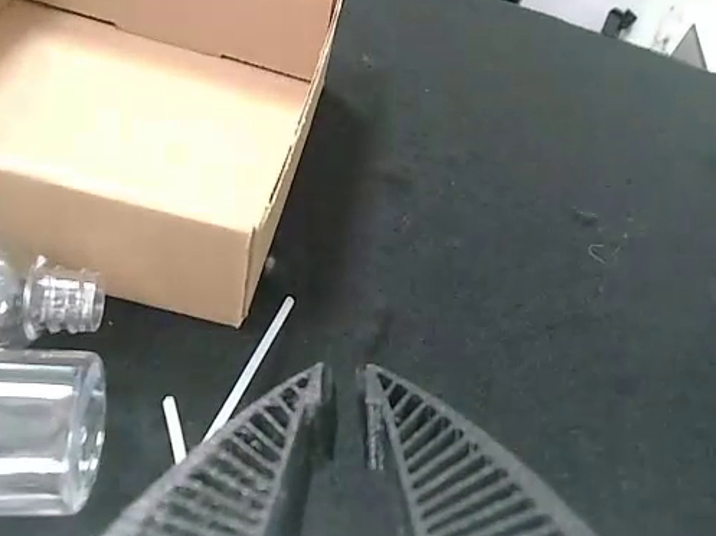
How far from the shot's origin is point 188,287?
208mm

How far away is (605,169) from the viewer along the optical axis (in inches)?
12.20

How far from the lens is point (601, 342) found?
0.817 feet

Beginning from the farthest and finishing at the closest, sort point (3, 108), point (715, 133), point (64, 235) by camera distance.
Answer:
point (715, 133)
point (3, 108)
point (64, 235)

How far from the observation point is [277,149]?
0.276 metres

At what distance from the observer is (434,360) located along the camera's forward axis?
23.2cm

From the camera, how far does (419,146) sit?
0.294 m

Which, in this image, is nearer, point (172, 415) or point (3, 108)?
point (172, 415)

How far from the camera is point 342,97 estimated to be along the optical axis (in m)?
0.303

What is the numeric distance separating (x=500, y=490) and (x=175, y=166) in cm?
20.6

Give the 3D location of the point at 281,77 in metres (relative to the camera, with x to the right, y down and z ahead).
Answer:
(-0.035, -0.088, 0.304)

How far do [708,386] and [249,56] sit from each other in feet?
0.785

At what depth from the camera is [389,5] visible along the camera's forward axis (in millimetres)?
353

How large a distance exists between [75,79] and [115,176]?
0.057 metres

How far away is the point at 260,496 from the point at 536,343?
0.560 feet

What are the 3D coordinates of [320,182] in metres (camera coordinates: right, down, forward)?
(-0.015, -0.035, 0.270)

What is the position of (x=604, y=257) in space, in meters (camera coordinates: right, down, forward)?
(0.106, -0.005, 0.276)

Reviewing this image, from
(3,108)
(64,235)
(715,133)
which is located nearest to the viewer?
(64,235)

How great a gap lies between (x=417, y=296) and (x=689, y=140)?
0.192 meters

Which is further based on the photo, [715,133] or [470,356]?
[715,133]

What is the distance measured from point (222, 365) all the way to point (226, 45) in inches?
6.21

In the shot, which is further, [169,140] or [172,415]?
[169,140]

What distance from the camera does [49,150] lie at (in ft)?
0.834
